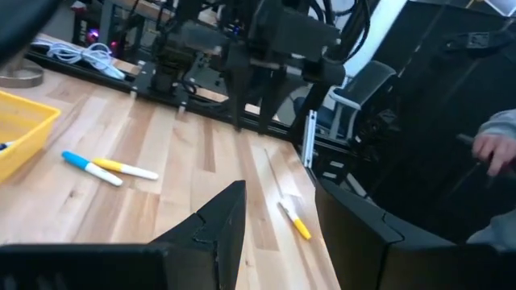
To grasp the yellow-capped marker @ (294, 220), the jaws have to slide right.
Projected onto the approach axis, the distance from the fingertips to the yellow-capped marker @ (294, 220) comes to 0.283 metres.
